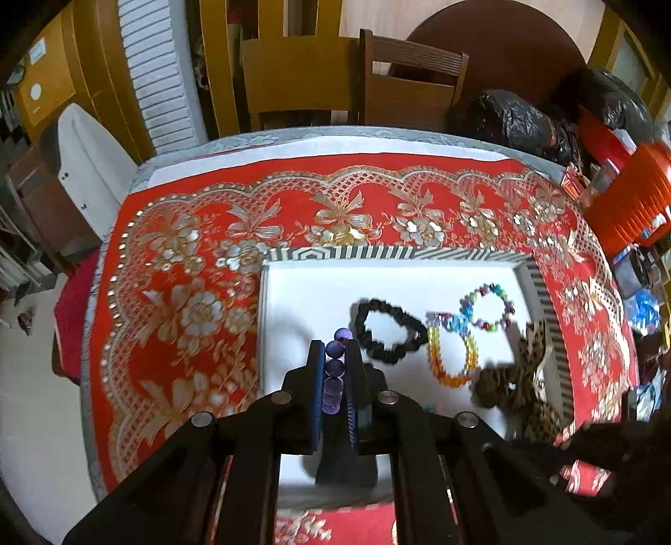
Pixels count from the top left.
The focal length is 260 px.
the point at 264,356-the point at 292,299 closer to camera:
the point at 264,356
the point at 295,489-the point at 298,301 closer to camera:
the point at 295,489
the point at 398,299-the point at 426,424 closer to camera:
the point at 426,424
real distance the point at 264,356 to the point at 398,299:
14.3 cm
measured depth of the point at 292,199:
31.7 cm
